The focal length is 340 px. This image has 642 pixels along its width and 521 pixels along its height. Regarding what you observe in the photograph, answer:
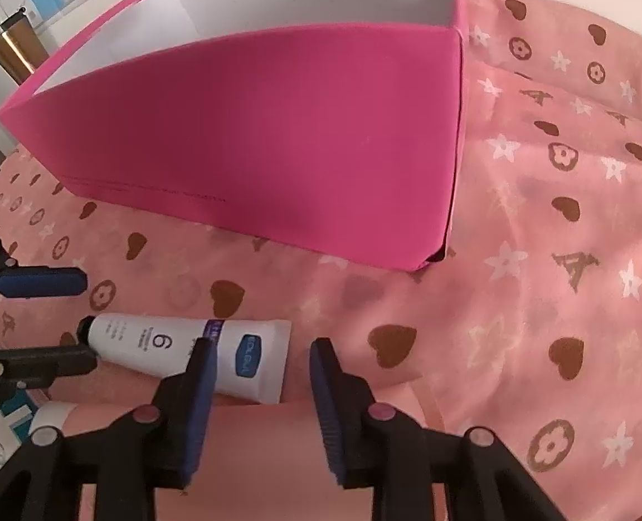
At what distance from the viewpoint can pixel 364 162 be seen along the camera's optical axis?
9.7 cm

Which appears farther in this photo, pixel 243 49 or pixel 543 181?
pixel 543 181

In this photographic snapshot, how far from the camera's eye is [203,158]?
4.90 inches

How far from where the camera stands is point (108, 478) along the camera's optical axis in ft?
0.156

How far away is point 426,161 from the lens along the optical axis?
88 millimetres

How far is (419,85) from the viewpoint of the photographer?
67 millimetres

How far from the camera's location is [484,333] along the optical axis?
122 mm

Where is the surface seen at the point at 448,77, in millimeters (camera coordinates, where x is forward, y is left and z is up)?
(62, -29, 39)

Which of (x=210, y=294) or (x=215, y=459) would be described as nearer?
(x=215, y=459)

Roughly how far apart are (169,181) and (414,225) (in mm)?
115

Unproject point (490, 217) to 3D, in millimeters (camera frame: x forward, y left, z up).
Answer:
(148, -81, 20)

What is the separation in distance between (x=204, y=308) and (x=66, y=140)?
130 millimetres

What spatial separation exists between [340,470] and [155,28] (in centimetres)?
38.7

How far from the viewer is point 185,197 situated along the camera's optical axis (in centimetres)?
15.9

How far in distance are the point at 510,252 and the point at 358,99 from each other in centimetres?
10.1

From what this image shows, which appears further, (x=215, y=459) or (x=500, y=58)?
(x=500, y=58)

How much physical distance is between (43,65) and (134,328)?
0.237 m

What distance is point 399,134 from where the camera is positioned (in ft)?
0.273

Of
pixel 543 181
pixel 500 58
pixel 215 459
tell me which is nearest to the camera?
pixel 215 459

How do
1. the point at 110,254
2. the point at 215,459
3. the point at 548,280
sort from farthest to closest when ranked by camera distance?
the point at 110,254
the point at 548,280
the point at 215,459

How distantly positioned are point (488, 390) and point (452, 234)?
0.070 m

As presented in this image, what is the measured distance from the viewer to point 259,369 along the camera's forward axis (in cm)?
12.4

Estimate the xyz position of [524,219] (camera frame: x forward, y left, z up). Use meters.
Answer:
(0.143, -0.099, 0.019)
